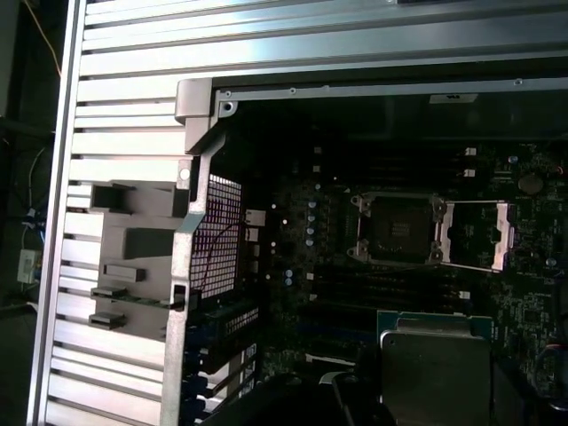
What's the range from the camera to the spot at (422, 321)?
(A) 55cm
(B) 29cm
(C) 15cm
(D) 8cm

(C) 15cm

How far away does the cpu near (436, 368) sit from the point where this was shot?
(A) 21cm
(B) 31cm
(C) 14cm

(C) 14cm

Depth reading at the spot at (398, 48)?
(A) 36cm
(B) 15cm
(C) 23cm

(A) 36cm

